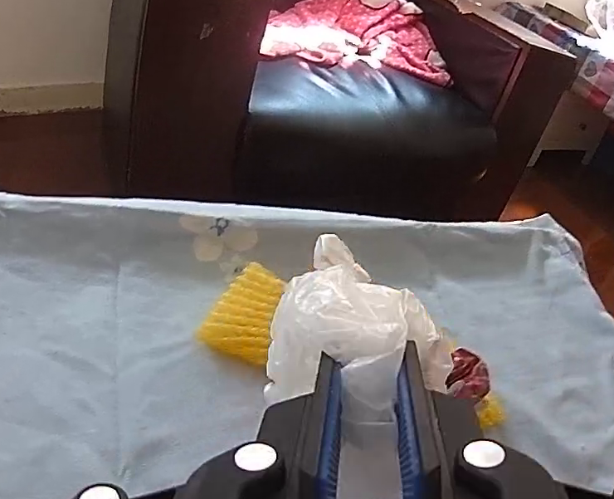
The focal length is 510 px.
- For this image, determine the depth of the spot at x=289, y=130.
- 824 millimeters
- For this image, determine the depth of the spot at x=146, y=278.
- 295 millimeters
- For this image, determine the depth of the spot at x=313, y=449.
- 82 millimeters
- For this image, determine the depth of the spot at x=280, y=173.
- 871 millimeters
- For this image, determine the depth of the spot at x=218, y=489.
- 70 millimeters
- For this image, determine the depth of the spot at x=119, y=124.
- 873 millimeters
